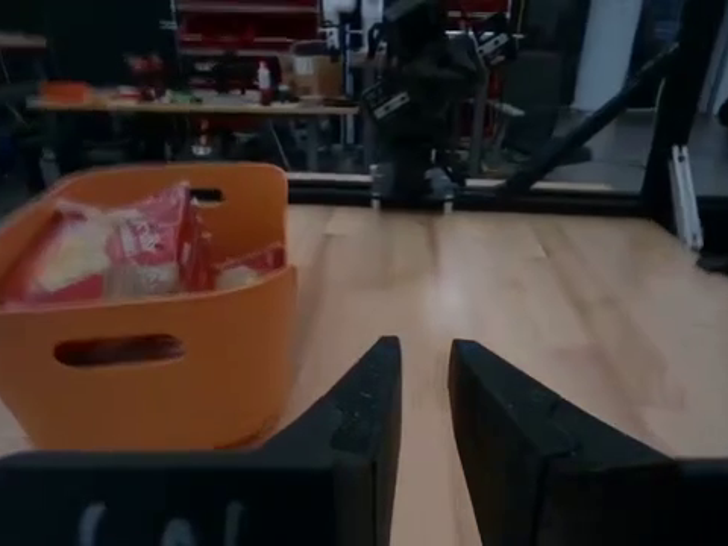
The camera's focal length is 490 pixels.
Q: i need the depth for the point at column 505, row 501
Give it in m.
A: Roughly 0.071 m.
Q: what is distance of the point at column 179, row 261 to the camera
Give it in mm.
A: Roughly 298 mm.
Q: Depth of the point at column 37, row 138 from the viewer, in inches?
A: Roughly 115.0 in.
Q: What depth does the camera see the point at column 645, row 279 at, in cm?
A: Roughly 53.7 cm.
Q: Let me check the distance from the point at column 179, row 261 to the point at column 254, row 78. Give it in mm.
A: Roughly 3204 mm.
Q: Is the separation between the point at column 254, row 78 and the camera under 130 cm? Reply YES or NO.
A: NO.
